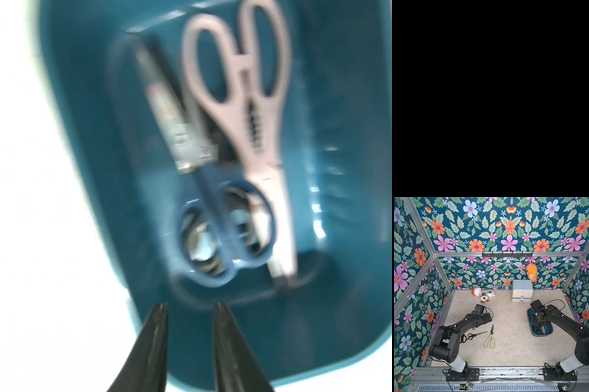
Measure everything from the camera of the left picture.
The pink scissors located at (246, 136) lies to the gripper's right.
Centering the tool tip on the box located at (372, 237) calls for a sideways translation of 4.8 in right.
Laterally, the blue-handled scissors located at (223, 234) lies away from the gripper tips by 1.0 in right.
